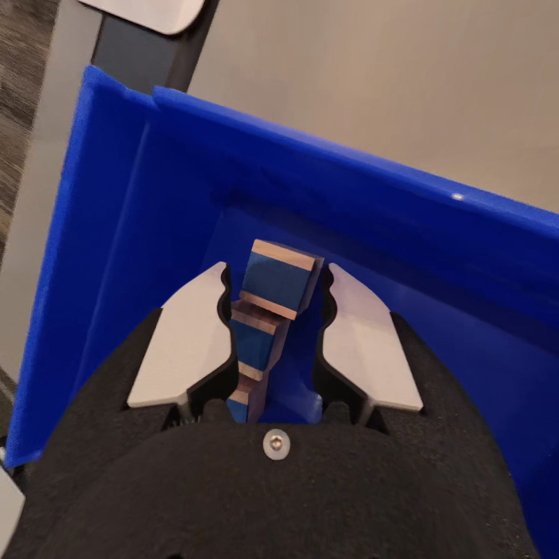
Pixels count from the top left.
Q: In this photo, does pixel x=97, y=151 lie less than 5 cm from the point the shot was taken from? (Y/N)
A: N
Q: Where along the depth axis is pixel x=447, y=330, counting from the camera, in cm? Just the number.
A: 14.7
Q: Estimate depth: pixel x=397, y=533. Measure in cm. Just the number.
A: 3.9
Q: how far away is pixel x=534, y=176 from the camera in this shot
Measure in cm. Just the number.
A: 12.8
